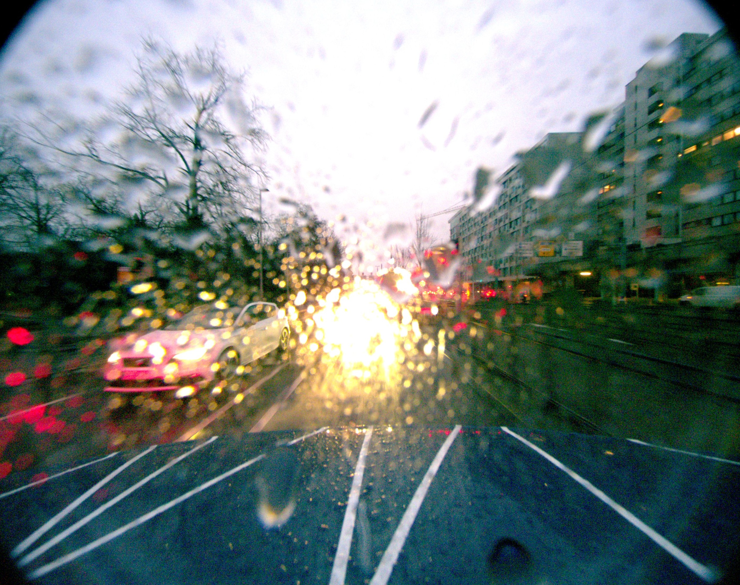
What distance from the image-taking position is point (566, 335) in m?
8.53

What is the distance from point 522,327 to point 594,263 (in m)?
40.6

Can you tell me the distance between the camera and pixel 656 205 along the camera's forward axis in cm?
4054

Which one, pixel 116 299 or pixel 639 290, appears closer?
pixel 639 290

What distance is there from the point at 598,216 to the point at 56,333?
251 ft

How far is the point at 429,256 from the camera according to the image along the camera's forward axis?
1751cm

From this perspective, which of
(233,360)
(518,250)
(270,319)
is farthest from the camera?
(518,250)

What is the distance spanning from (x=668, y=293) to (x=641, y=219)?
18.1 meters

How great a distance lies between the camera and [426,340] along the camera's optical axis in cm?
853

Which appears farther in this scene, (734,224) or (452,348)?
(734,224)

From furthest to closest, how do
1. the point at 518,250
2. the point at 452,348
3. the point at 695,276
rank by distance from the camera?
the point at 695,276 → the point at 518,250 → the point at 452,348

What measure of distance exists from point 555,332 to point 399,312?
962 cm

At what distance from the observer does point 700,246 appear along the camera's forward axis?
87.8 feet

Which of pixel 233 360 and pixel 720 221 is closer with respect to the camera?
pixel 233 360

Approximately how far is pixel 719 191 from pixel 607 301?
832 inches

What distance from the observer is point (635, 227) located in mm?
43644

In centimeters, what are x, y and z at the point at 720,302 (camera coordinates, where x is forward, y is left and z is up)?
(2062, -2769, -55)

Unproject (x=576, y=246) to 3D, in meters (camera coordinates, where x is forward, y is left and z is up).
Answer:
(29.87, -23.62, 5.67)

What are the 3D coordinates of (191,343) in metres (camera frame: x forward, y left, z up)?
(4.55, 3.14, -0.84)

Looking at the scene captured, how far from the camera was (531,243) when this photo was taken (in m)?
29.9

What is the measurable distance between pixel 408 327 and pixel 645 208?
54.8 m

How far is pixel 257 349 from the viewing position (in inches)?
224

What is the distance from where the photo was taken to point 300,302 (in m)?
28.7
